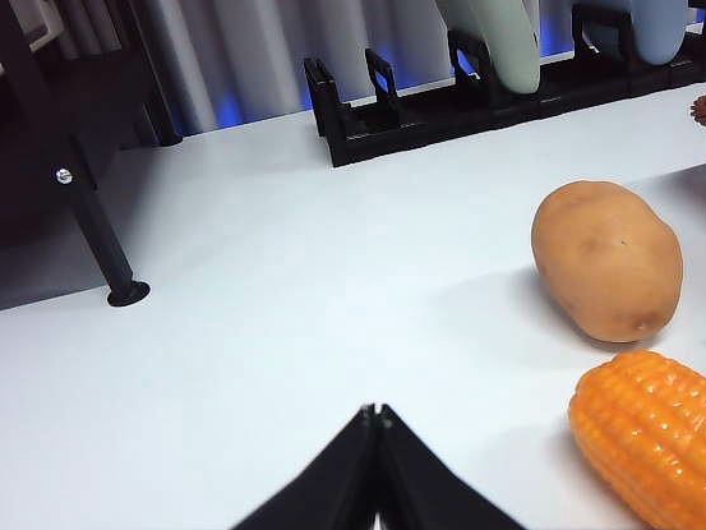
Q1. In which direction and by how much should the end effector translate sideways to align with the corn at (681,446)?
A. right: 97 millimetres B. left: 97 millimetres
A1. A

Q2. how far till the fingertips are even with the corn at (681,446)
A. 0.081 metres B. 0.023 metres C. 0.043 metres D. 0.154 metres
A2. C

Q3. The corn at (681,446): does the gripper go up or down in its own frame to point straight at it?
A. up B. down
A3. B

